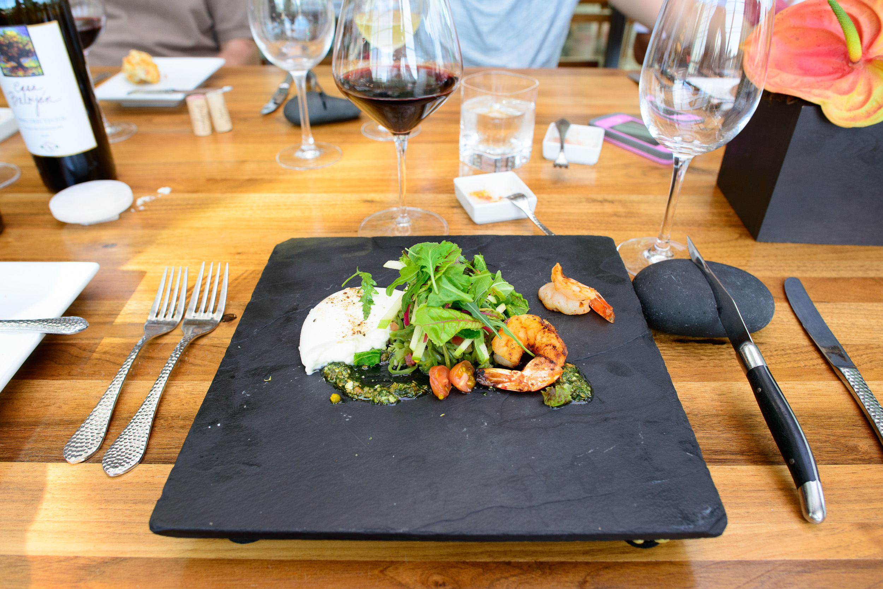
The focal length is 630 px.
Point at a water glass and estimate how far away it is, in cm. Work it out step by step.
Pixel: (497, 120)
Edges: (492, 171), (502, 71)
Span in pixels = √((502 - 492)² + (171 - 71)²) = 100 px
Physical span ≈ 10.4 cm
Depth = focal length · physical span / span in pixels = 630 · 10.4 / 100 = 65.5 cm
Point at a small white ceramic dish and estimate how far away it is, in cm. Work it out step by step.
Pixel: (168, 81)
Edges: (98, 99), (223, 64)
Span in pixels = √((223 - 98)² + (99 - 64)²) = 130 px
Physical span ≈ 17.5 cm
Depth = focal length · physical span / span in pixels = 630 · 17.5 / 130 = 84.8 cm
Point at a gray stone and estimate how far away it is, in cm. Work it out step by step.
Pixel: (696, 298)
Edges: (636, 290), (774, 305)
Span in pixels = √((774 - 636)² + (305 - 290)²) = 139 px
Physical span ≈ 9.6 cm
Depth = focal length · physical span / span in pixels = 630 · 9.6 / 139 = 43.5 cm
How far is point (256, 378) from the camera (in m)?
0.38
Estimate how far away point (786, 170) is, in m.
0.50
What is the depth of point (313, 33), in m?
0.64
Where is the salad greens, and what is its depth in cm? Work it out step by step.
Pixel: (444, 308)
Edges: (363, 310), (527, 307)
Span in pixels = √((527 - 363)² + (310 - 307)²) = 164 px
Physical span ≈ 10.0 cm
Depth = focal length · physical span / span in pixels = 630 · 10.0 / 164 = 38.4 cm
